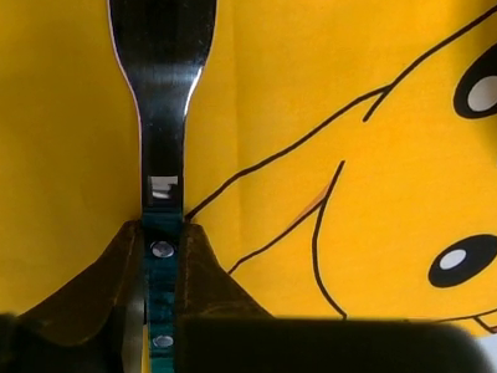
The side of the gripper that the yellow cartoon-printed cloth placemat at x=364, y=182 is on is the right.
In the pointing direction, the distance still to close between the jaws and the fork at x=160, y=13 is 1.1 centimeters.
